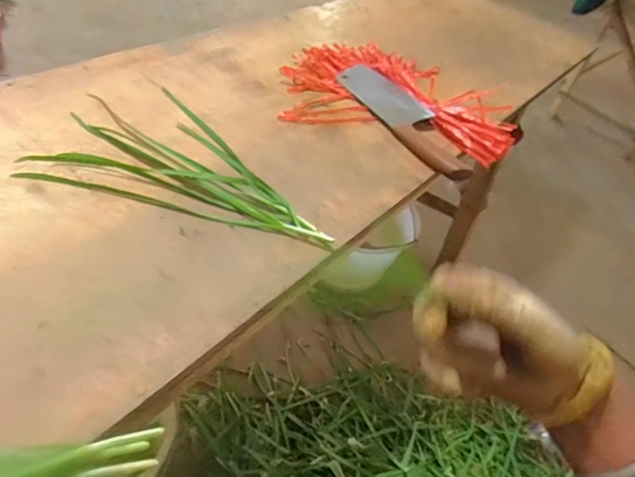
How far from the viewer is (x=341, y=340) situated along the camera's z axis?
1.20 m

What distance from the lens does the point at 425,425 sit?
3.273ft

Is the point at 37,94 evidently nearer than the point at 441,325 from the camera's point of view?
No

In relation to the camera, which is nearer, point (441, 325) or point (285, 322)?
point (441, 325)

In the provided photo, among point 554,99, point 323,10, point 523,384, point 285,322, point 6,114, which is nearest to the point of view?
point 523,384

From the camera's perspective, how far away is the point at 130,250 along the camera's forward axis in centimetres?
44.3

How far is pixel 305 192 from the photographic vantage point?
0.56m

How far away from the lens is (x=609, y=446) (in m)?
0.32

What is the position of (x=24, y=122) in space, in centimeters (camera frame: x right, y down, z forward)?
(-32.8, -13.0, 55.2)

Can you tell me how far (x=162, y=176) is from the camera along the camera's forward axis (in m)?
0.52

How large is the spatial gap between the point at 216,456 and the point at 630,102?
87.09 inches

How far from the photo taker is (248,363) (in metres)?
1.09

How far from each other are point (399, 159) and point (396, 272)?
612mm

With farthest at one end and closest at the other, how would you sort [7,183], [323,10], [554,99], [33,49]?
1. [554,99]
2. [33,49]
3. [323,10]
4. [7,183]

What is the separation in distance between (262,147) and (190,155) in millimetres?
91

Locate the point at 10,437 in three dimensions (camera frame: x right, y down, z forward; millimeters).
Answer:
(-190, 123, 306)

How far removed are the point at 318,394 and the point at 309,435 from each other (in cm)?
12.6

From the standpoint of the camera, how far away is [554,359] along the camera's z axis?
307 mm

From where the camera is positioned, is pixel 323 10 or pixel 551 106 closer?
pixel 323 10

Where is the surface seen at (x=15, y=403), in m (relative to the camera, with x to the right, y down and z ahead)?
(-0.198, 0.108, 0.324)

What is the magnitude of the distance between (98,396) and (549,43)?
1.08 m

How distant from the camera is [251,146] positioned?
59.8 centimetres

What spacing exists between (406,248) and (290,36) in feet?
1.86
